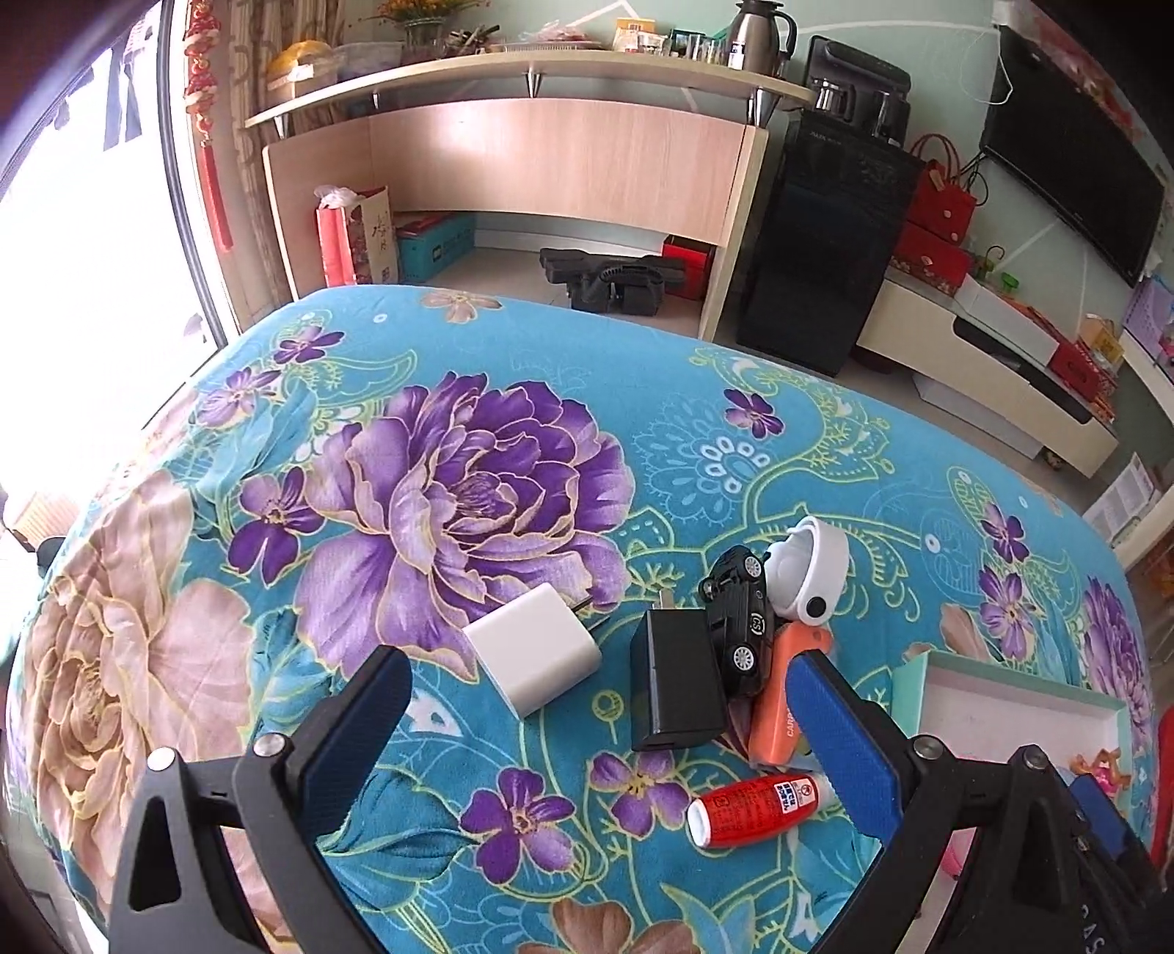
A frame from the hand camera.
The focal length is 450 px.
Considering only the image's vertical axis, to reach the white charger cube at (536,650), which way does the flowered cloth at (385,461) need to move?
down

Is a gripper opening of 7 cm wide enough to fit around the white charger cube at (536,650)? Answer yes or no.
yes

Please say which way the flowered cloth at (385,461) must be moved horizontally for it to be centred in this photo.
right

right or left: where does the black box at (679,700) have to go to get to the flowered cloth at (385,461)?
left

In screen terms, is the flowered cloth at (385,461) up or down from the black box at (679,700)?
up

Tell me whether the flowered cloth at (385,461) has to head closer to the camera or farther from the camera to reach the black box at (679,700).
closer

